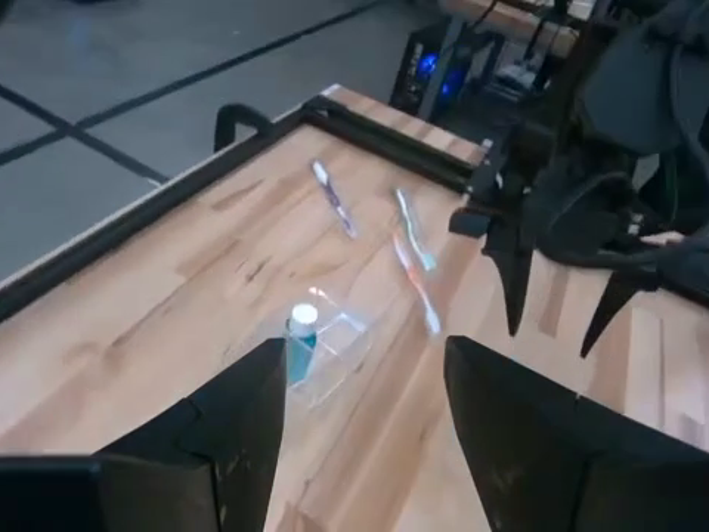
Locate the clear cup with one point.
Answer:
[333, 352]

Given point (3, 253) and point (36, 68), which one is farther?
point (36, 68)

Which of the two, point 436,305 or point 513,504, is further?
point 436,305

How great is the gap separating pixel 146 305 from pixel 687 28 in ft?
1.583

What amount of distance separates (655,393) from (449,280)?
27.0cm

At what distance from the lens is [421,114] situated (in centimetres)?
227.0

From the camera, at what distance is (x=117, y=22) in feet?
10.050

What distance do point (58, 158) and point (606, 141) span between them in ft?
7.383

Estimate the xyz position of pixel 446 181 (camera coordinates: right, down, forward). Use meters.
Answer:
(0.150, -0.139, 0.796)

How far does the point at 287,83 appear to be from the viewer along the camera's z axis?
9.754ft

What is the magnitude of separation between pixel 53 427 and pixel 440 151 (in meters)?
0.696

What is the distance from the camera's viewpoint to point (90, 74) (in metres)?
2.534

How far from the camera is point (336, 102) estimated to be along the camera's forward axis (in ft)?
2.892

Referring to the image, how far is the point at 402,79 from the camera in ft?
8.801

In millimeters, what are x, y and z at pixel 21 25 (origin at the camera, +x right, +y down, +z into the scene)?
(-2001, -1442, 2752)

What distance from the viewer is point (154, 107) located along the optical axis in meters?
2.435

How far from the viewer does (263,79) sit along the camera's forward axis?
2.935 m

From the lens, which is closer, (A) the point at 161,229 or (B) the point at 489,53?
(A) the point at 161,229
